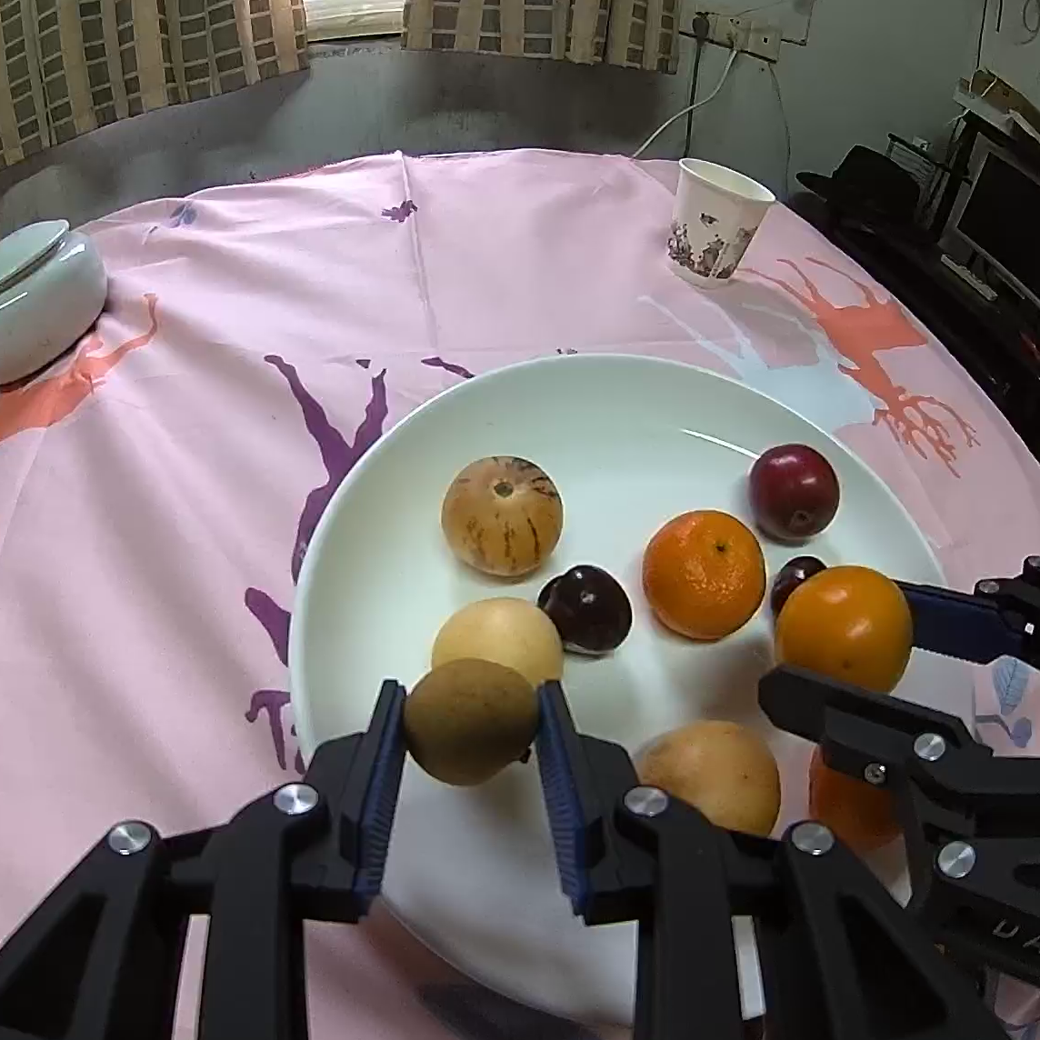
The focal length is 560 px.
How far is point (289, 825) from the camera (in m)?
0.071
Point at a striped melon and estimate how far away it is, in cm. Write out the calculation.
Position in the image: (503, 515)
Endpoints: (447, 489), (557, 544)
Span in pixels = √((557 − 447)² + (544 − 489)²) = 123 px
Actual span ≈ 4.1 cm
Depth = focal length × actual span / span in pixels = 560 × 4.1 / 123 = 18.7 cm
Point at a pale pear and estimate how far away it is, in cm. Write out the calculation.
Position in the image: (498, 637)
Endpoints: (441, 628), (563, 649)
Span in pixels = √((563 − 441)² + (649 − 628)²) = 124 px
Actual span ≈ 3.6 cm
Depth = focal length × actual span / span in pixels = 560 × 3.6 / 124 = 16.3 cm
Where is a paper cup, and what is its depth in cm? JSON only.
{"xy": [719, 224], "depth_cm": 30.1}
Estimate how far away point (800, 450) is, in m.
0.197
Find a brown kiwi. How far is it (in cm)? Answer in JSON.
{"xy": [469, 722], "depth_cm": 10.8}
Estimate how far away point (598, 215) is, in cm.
39.9
